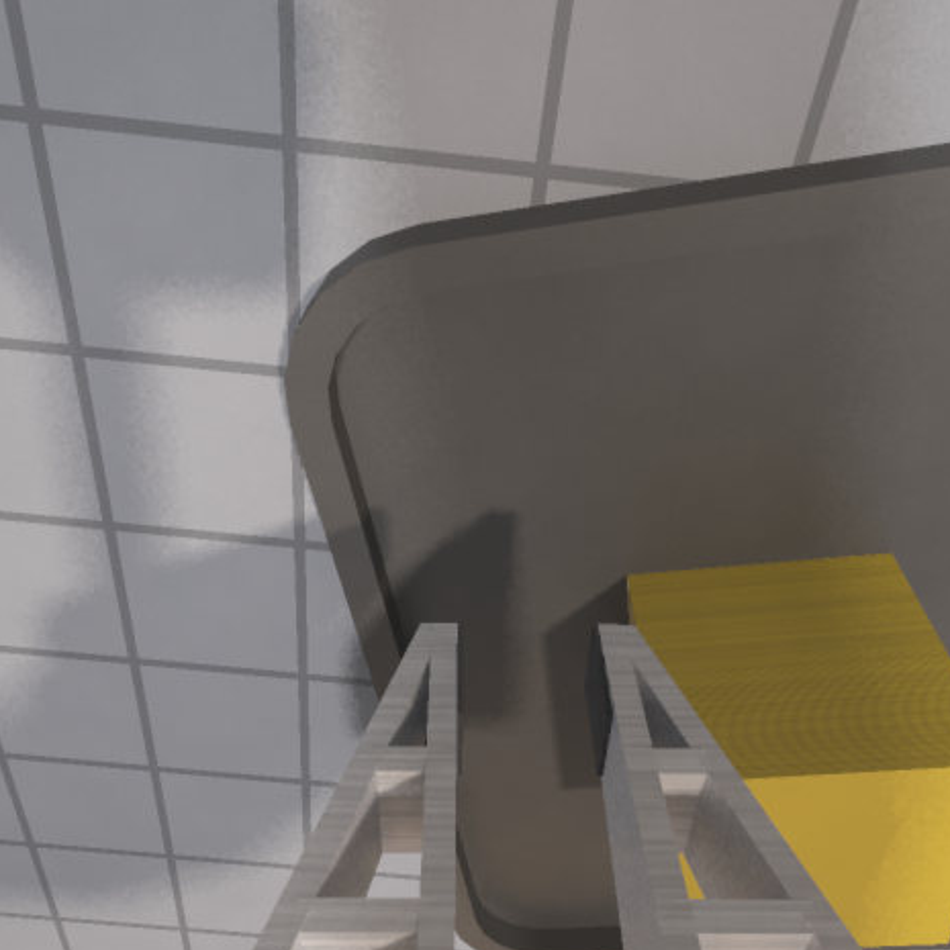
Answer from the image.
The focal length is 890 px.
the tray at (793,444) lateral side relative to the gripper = right
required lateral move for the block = right
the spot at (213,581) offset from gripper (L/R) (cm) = left by 6.2
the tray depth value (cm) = 16.0
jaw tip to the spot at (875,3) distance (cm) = 10.2
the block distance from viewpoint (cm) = 14.2
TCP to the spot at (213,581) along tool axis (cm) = 5.3
